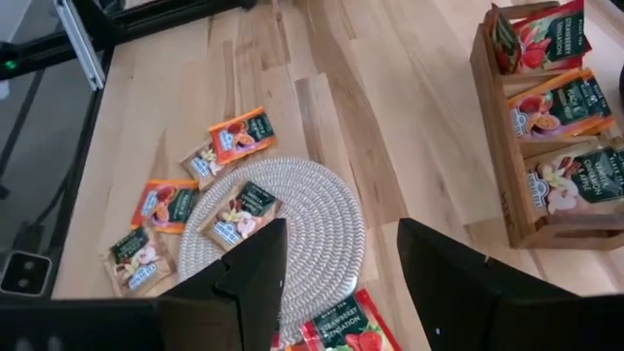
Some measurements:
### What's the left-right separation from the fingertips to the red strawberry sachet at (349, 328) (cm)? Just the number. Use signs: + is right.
1.6

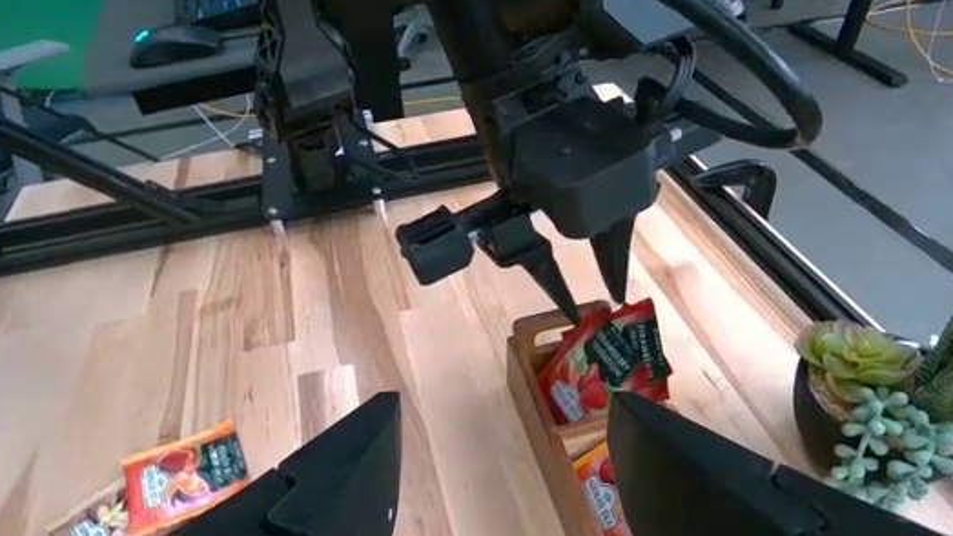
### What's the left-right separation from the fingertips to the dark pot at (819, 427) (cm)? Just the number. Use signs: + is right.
20.2

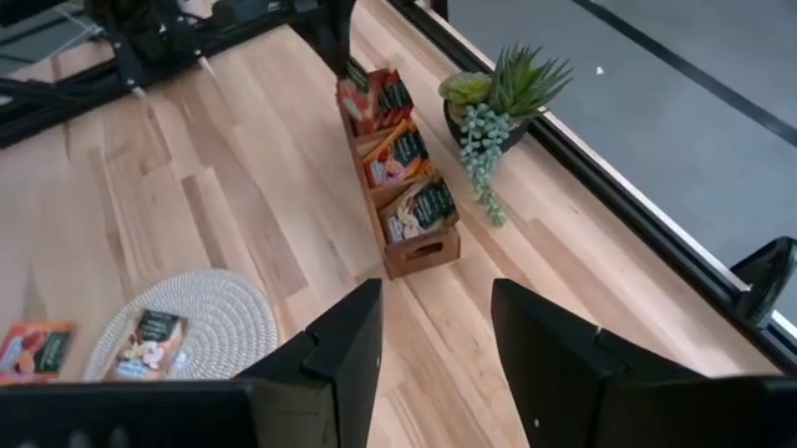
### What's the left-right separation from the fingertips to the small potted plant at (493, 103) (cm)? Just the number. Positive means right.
7.8

